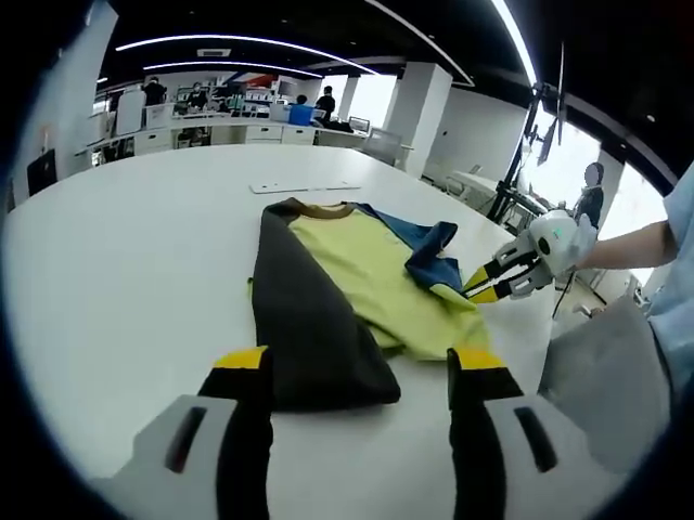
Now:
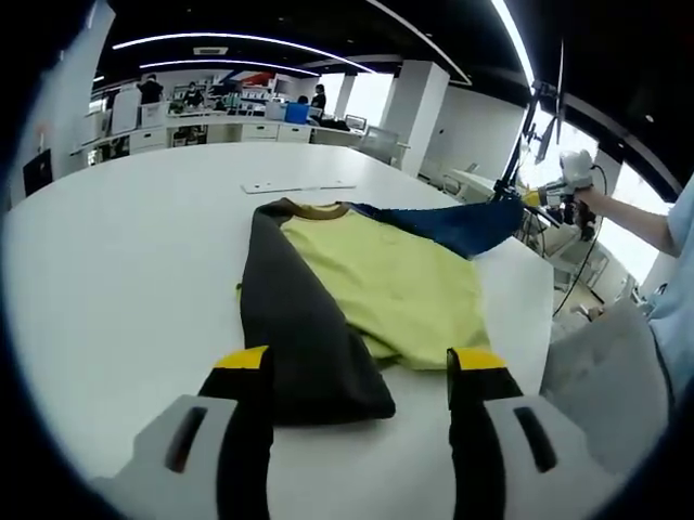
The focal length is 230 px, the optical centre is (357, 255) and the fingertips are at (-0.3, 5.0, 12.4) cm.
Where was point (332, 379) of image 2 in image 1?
[341, 366]
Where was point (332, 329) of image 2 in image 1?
[341, 321]
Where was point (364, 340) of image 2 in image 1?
[371, 331]
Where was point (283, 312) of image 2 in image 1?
[295, 304]
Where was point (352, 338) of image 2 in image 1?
[360, 329]
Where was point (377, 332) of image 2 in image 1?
[383, 323]
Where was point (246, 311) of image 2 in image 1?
[258, 303]
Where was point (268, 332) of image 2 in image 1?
[280, 323]
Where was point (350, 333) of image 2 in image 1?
[358, 324]
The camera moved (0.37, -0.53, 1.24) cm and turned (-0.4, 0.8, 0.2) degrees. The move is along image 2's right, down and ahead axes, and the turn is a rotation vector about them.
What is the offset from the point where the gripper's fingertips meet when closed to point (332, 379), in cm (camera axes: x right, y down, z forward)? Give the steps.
Same point in image 1: (341, 366)
Lens distortion: too large to triangulate
Estimated depth ≈ 13.2 cm
Right of the camera ≈ -1.6 cm
Down from the camera ≈ 8.1 cm
Offset = (right, down, depth) − fingertips = (-1.6, 8.1, 13.2) − (-0.3, 5.0, 12.4) = (-1.3, 3.1, 0.8) cm
Between the fingers? no
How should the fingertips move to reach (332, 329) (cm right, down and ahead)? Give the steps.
Same point in image 1: (341, 321)
Lens distortion: too large to triangulate
Estimated depth ≈ 16.5 cm
Right of the camera ≈ -1.9 cm
Down from the camera ≈ 5.6 cm
Offset = (right, down, depth) − fingertips = (-1.9, 5.6, 16.5) − (-0.3, 5.0, 12.4) = (-1.6, 0.6, 4.1) cm
Between the fingers? no
